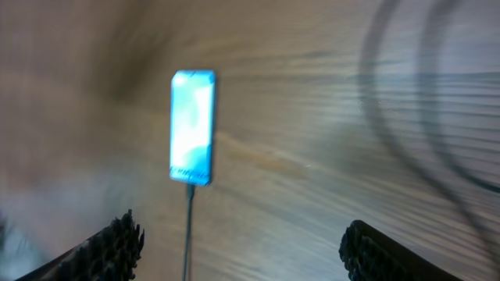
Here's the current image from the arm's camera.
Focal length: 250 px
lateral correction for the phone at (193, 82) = left
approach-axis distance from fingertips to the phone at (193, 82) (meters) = 0.282
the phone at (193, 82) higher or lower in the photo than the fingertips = higher
